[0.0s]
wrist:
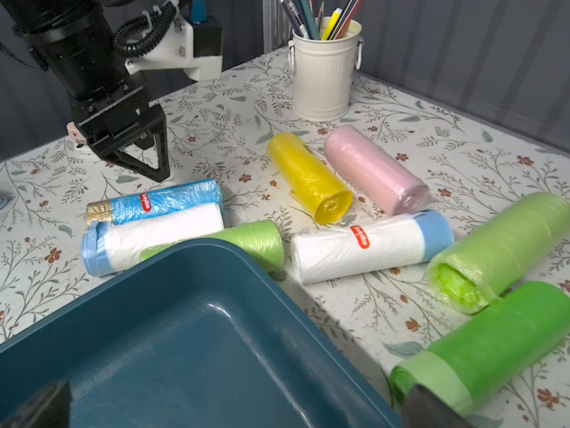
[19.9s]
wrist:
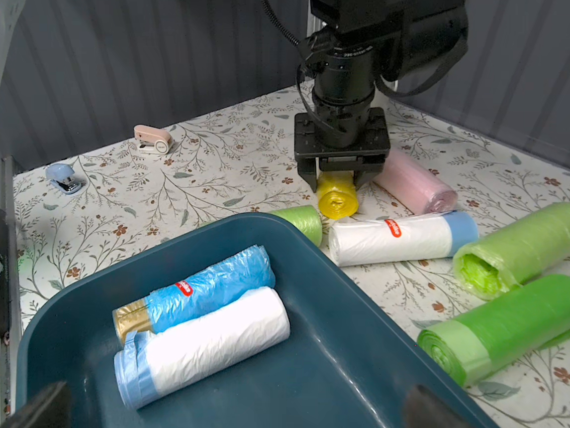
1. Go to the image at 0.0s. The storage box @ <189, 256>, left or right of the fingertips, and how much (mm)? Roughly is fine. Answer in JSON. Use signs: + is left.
{"left_mm": 44}
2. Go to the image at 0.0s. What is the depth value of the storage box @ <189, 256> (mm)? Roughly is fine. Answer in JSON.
{"answer_mm": 281}
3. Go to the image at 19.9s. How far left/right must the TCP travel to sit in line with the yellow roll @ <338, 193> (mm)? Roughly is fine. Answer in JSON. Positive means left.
{"left_mm": -118}
